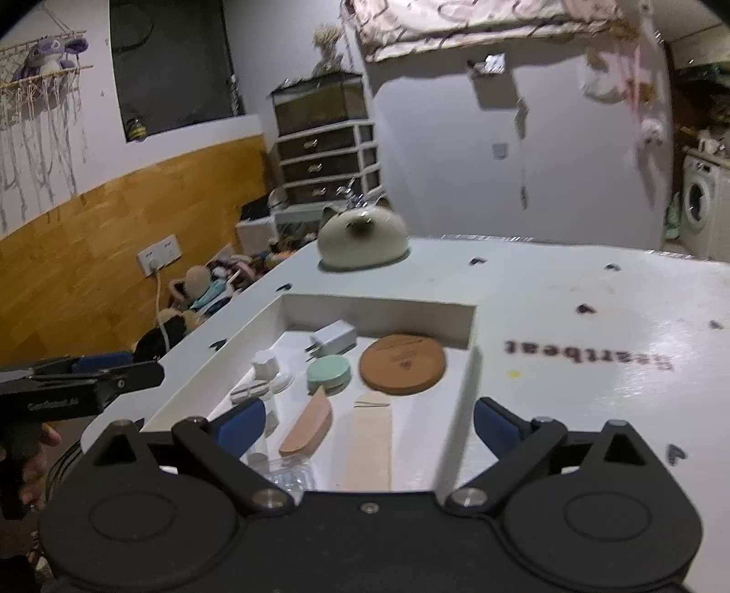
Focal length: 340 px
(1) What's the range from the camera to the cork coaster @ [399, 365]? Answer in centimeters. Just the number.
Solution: 36.3
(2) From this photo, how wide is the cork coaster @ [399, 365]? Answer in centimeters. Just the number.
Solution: 9.5
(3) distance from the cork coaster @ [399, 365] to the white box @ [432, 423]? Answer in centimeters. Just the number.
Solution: 8.2
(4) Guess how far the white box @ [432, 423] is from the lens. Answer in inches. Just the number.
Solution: 11.8
